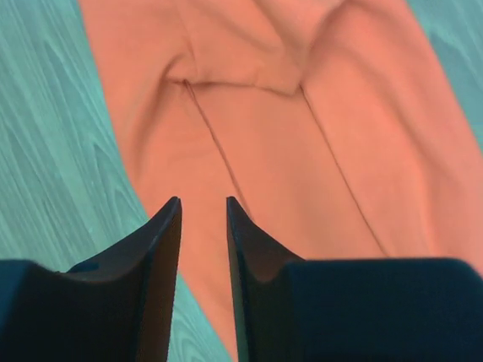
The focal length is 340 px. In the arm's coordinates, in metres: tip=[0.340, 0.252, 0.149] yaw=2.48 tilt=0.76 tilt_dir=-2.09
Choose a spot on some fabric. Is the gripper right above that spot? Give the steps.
Fabric: pixel (279, 83)
Where the gripper would land: (230, 166)
Error right in the image ≈ 0.039 m
Error up in the image ≈ 0.065 m
Image right, in the arm's axes = (cos(yaw), sin(yaw)) = (cos(2.48), sin(2.48)) = (-0.789, 0.614)
Image up, in the arm's axes = (-sin(yaw), cos(yaw)) = (-0.614, -0.789)
Move = error right * image right + error up * image up = 0.039 * (-0.789, 0.614) + 0.065 * (-0.614, -0.789) = (-0.071, -0.027) m
Target = tip + move = (0.340, 0.252) + (-0.071, -0.027) = (0.269, 0.225) m
Distance to move = sqrt((-0.071)^2 + (-0.027)^2) = 0.076 m
Lined up (within 0.02 m)? 0.076 >= 0.02, so no
